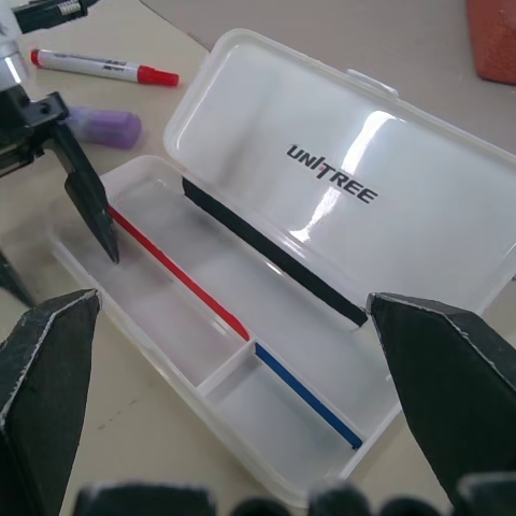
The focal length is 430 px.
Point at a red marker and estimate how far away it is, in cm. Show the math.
Position in the image: (102, 68)
Edges: (31, 57), (178, 79)
Size in the image = √((178 − 31)² + (79 − 57)²) = 149 px
Physical size ≈ 12.7 cm
Depth = focal length × physical size ÷ size in the image = 430 × 12.7 ÷ 149 = 36.7 cm
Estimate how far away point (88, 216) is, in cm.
21.8
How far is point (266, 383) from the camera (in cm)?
19.2
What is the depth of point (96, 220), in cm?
21.7
